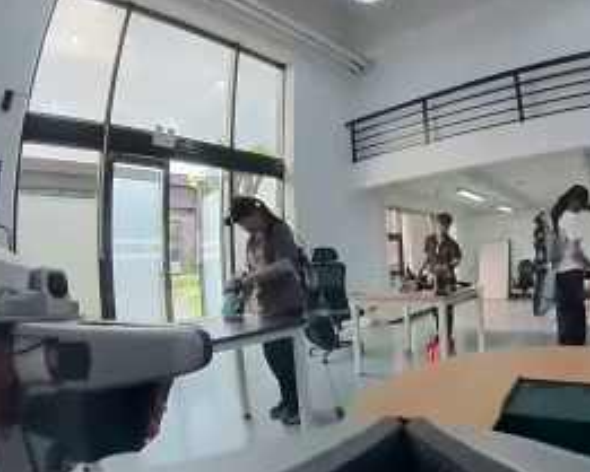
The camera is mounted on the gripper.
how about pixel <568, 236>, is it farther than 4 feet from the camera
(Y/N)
Y

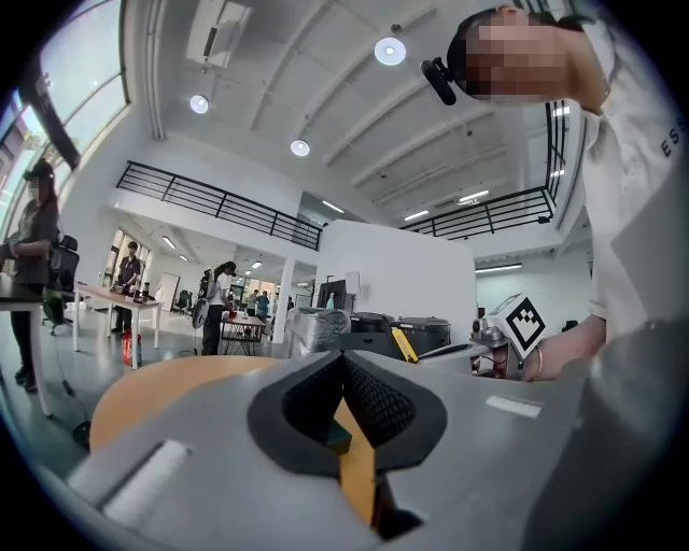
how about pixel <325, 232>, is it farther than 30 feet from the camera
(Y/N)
N

